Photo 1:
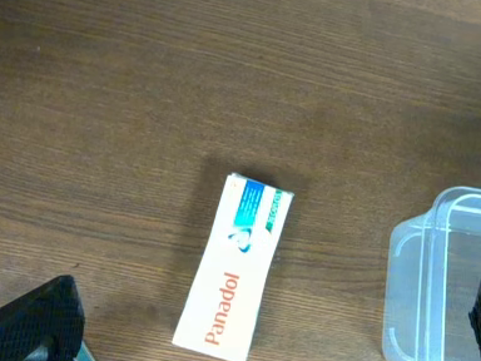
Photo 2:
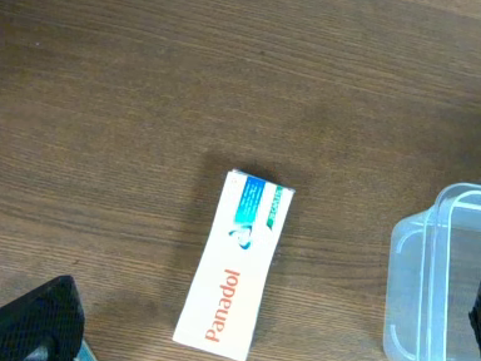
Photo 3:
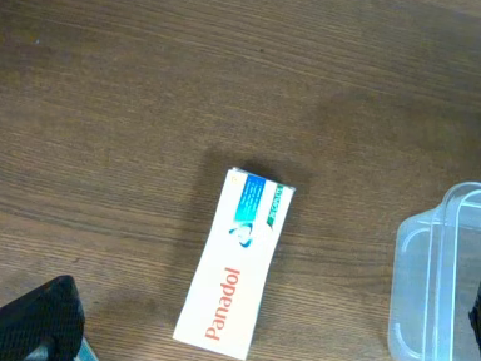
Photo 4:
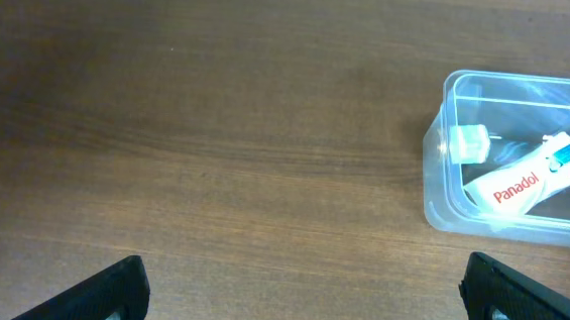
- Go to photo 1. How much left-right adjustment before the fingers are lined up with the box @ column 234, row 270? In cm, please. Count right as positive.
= -3.2
